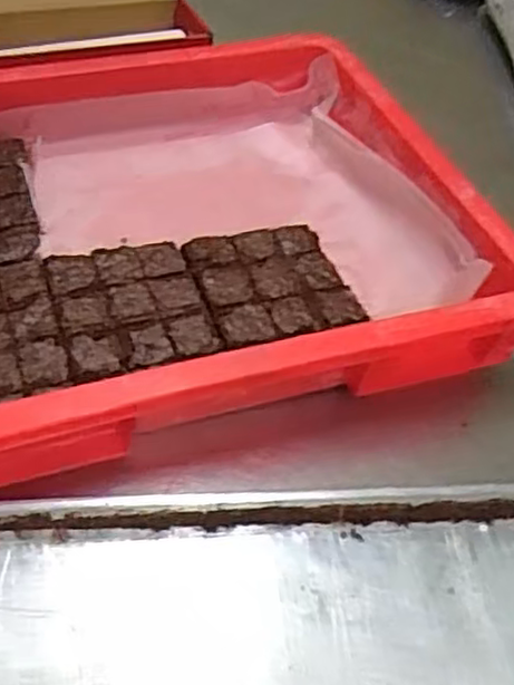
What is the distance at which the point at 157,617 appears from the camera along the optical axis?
425mm

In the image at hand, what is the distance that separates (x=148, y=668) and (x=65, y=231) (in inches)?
13.51

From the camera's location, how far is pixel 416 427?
545 millimetres

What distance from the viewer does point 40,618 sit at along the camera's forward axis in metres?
0.412

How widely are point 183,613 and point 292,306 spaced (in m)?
0.227

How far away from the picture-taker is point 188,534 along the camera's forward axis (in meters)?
0.455

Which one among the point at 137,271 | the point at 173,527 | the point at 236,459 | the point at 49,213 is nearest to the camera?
the point at 173,527

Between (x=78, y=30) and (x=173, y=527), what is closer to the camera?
(x=173, y=527)

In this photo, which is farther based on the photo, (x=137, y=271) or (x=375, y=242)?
(x=375, y=242)

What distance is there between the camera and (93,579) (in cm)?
42.9

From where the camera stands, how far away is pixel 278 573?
1.489ft

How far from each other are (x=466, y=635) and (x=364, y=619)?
5.7 cm

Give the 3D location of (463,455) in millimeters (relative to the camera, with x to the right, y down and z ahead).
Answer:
(136, 73, 545)

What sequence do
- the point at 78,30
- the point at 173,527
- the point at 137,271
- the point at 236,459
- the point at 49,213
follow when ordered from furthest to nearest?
the point at 78,30, the point at 49,213, the point at 137,271, the point at 236,459, the point at 173,527

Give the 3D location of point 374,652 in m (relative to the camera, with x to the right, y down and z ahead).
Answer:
(0.060, 0.163, 0.439)

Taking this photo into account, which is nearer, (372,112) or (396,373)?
(396,373)

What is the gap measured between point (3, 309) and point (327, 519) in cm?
25.2

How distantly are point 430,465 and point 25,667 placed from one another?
28.6 centimetres

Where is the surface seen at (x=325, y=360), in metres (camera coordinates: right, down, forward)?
(0.039, 0.009, 0.469)

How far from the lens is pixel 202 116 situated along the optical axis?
69.8 centimetres

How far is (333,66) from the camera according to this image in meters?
0.712

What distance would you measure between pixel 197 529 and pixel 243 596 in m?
0.044

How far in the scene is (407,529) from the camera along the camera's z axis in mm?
485
